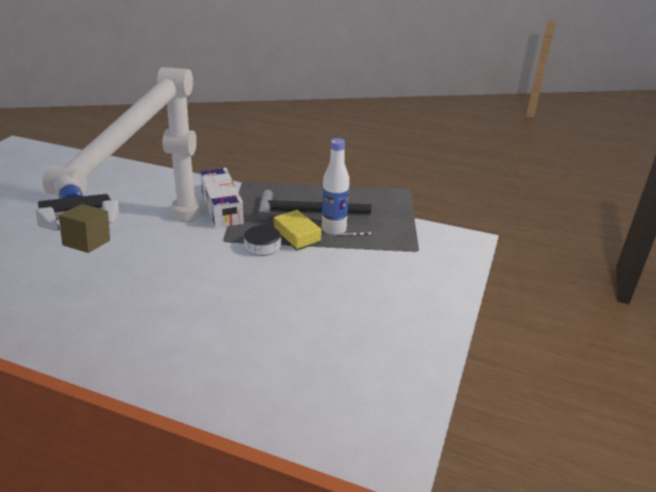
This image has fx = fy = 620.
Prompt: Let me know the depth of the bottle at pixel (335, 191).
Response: Depth: 1.44 m.

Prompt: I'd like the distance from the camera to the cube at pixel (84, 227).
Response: About 1.00 m.

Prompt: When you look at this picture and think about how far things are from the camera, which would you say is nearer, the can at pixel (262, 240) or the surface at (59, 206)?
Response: The surface at (59, 206), by the look of it.

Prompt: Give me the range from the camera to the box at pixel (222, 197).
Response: The box at pixel (222, 197) sits about 1.51 m away.

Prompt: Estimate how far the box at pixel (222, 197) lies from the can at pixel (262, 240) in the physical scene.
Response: Roughly 0.18 m.

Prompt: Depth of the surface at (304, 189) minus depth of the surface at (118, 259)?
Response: Roughly 0.30 m.

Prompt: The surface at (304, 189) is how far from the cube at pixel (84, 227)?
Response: Around 0.78 m, point to point.

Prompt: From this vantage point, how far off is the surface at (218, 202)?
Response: That's 1.49 m.

